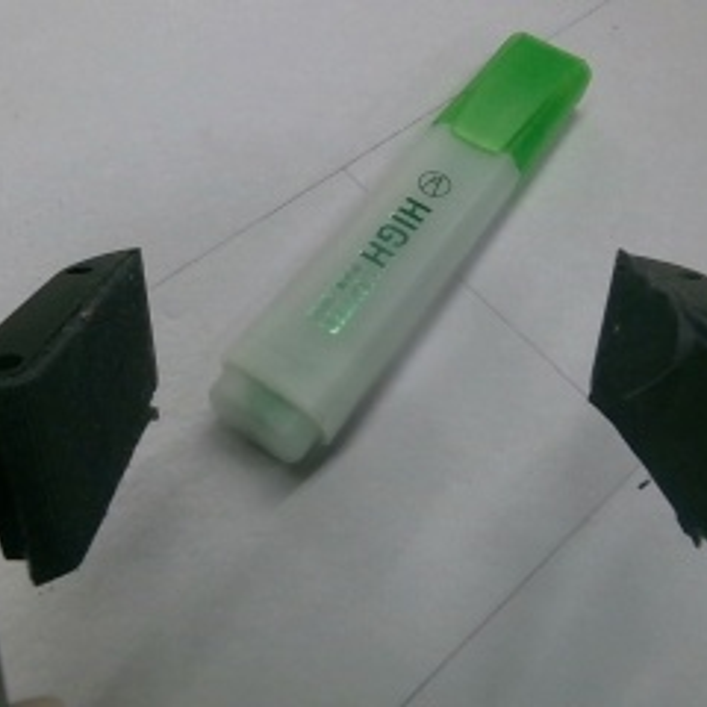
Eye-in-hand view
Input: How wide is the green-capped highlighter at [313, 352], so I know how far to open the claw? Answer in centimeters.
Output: 2.2 centimeters
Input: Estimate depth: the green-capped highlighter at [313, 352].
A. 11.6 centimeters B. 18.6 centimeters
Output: A. 11.6 centimeters
